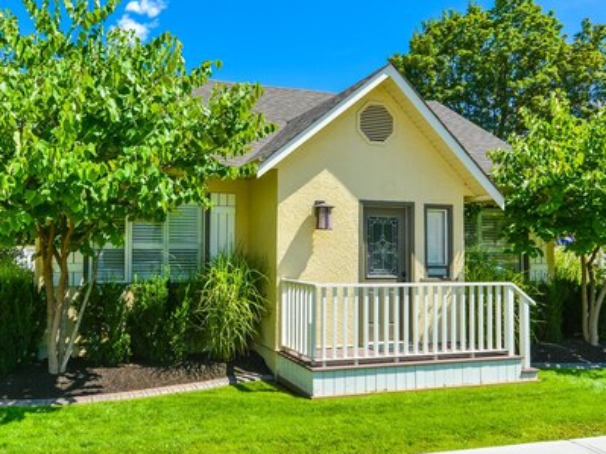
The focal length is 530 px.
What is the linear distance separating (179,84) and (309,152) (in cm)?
269

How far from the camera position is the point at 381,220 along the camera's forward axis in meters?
9.77

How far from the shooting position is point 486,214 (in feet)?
38.8

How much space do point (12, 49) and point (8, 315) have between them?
13.1 ft

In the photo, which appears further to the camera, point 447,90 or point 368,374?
point 447,90

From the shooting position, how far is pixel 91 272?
8685mm

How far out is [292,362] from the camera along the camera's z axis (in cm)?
811

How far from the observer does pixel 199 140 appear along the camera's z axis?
7212 mm

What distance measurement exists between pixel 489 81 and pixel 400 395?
1094 inches

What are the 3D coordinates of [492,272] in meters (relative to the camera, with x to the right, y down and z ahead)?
(3.66, 0.87, 10.49)

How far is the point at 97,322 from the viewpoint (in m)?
8.54

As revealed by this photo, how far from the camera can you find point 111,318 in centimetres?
845

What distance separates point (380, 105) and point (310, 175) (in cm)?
192

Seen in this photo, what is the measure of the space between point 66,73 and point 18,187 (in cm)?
191

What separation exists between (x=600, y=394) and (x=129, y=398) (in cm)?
683

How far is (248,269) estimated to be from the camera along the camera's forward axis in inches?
359

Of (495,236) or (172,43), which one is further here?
(495,236)

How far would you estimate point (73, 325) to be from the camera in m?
8.48

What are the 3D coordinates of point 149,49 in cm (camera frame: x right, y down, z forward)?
(-216, -251, 719)

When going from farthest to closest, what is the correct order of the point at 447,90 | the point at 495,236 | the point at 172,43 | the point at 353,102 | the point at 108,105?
the point at 447,90 → the point at 495,236 → the point at 353,102 → the point at 172,43 → the point at 108,105

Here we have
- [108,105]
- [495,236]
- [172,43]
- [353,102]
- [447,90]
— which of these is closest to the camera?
[108,105]

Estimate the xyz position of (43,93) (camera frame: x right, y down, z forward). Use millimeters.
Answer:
(-2998, -1542, 5837)
